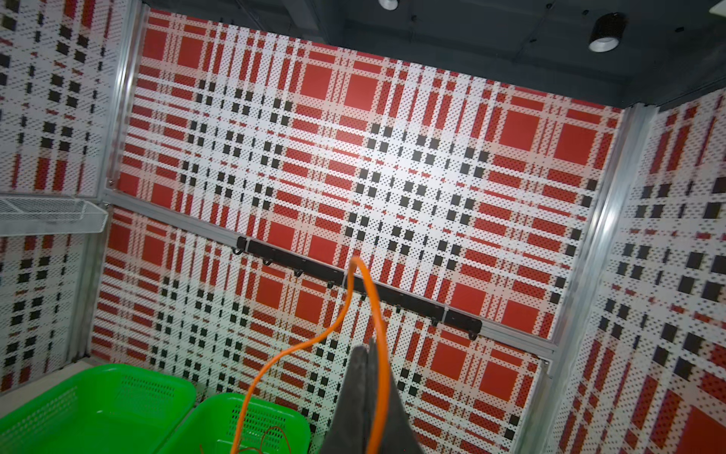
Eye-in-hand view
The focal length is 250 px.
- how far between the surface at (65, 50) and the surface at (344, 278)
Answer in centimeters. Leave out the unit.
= 80.7
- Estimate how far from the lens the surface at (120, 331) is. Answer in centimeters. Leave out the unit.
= 75.4
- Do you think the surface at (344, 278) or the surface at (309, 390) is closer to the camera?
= surface at (344, 278)
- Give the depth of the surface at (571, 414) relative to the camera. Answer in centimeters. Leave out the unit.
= 49.1
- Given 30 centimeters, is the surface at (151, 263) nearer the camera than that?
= no
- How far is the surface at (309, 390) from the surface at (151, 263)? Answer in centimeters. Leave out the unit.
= 55.8
